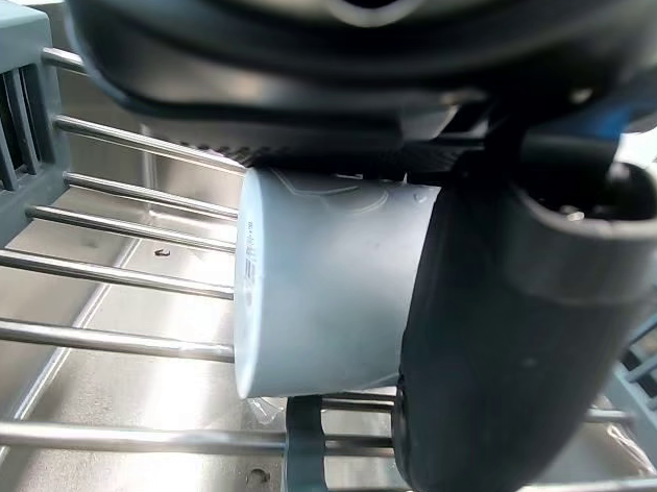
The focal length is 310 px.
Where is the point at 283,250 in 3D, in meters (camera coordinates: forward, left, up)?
(0.073, 0.011, -0.001)

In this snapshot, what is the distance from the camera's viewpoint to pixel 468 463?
5.9 centimetres

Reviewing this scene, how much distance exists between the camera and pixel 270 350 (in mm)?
75

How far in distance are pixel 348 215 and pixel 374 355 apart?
0.037m

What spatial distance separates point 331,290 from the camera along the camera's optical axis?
0.074m

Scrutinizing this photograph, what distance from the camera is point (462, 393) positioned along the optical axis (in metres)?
0.056

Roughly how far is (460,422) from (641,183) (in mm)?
49

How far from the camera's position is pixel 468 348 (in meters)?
0.052

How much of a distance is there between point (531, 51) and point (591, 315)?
3.6cm

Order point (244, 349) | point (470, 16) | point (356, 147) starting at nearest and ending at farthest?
point (470, 16) → point (356, 147) → point (244, 349)

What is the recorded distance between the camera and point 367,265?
75 mm

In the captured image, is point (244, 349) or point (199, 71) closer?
point (199, 71)

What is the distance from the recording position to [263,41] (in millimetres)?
42

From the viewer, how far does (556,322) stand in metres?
0.043

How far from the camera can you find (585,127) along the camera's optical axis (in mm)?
43

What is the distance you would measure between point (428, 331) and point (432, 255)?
15 millimetres

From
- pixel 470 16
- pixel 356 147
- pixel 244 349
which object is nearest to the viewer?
pixel 470 16

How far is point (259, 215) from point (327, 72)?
38 millimetres

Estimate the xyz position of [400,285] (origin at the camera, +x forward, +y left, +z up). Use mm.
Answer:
(76, -18, -10)

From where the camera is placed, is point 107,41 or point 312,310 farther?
point 312,310

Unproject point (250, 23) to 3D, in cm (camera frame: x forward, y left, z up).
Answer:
(4.1, 1.0, 2.8)

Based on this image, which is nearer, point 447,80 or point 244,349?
point 447,80

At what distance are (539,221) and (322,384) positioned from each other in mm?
65
